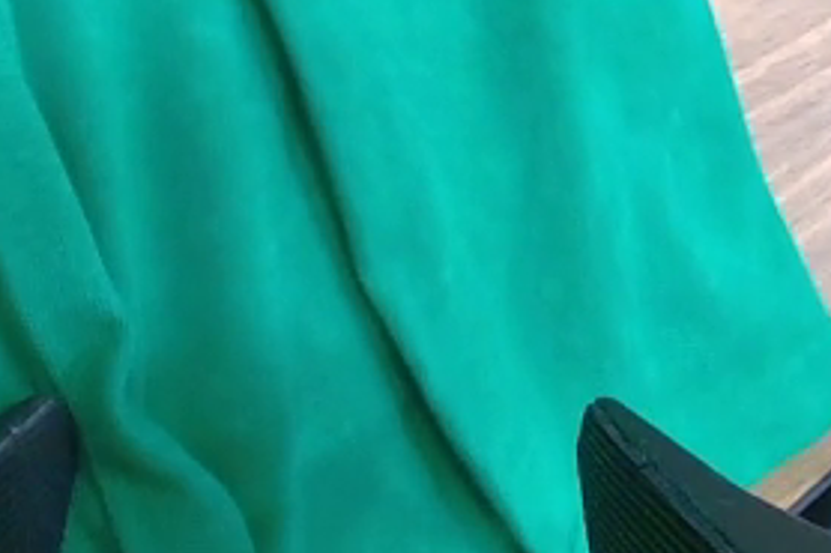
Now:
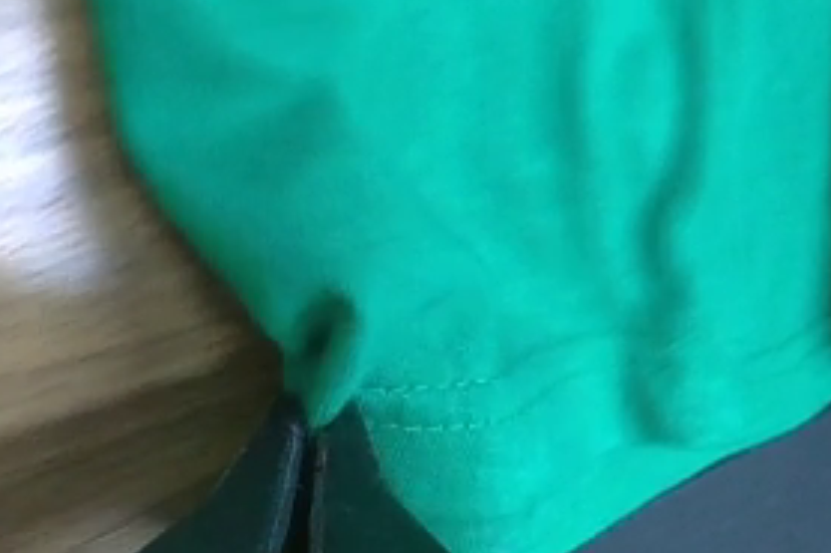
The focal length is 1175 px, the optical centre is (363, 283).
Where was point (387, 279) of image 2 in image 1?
out of view
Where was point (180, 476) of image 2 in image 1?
out of view
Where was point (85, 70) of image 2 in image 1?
out of view
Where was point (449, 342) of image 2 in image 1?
out of view
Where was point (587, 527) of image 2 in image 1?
out of view
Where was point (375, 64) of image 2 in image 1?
out of view
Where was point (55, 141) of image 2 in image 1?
out of view
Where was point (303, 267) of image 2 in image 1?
out of view
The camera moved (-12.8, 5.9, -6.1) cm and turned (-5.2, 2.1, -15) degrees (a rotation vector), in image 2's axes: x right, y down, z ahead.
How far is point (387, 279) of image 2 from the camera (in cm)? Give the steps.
Same point in image 1: out of view, so can't triangulate
Estimated depth ≈ 16.3 cm
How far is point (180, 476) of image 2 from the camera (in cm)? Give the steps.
Same point in image 1: out of view, so can't triangulate
Estimated depth ≈ 15.8 cm
